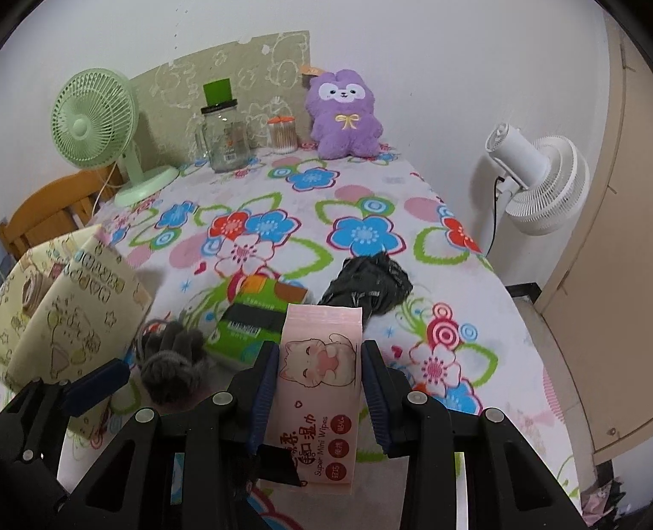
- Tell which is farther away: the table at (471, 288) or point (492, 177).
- Point (492, 177)
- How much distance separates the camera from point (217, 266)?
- ~26 centimetres
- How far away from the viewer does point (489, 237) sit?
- ~64 centimetres
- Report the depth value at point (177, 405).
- ~15 centimetres
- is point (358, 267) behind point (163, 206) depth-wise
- No
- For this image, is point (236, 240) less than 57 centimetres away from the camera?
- Yes
